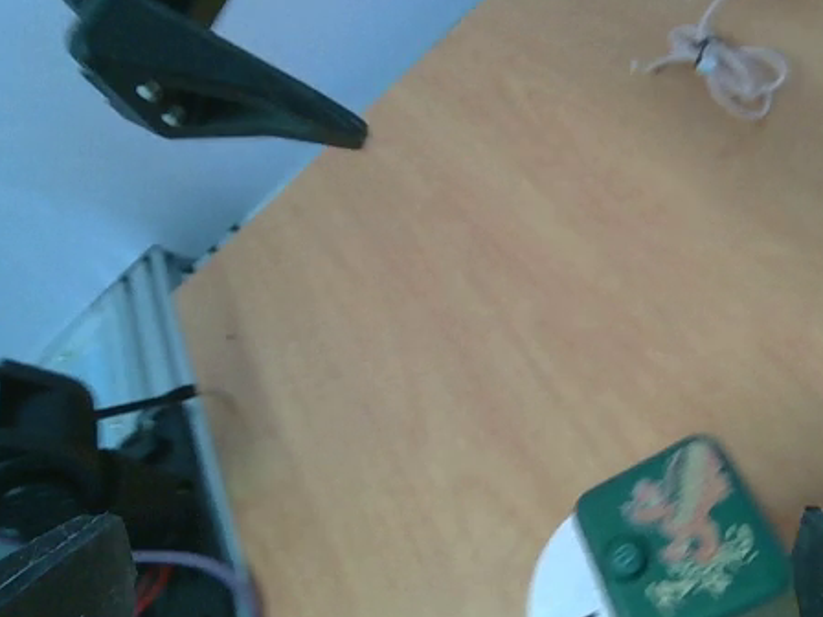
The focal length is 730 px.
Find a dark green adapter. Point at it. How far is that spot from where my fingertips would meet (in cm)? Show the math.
Where the fingertips would meet: at (460, 553), depth ≈ 9.5 cm
Dark green adapter: at (691, 560), depth ≈ 22.1 cm
Forward = object depth − fingertip depth = 22.1 − 9.5 = 12.6 cm
Right of the fingertips ≈ 7.2 cm
Down from the fingertips ≈ 4.7 cm
Distance = √(forward² + right² + down²) = √(12.6² + 7.2² + 4.7²) = 15.3 cm
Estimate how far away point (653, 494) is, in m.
0.237
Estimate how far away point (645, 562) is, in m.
0.227
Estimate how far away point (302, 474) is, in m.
0.453
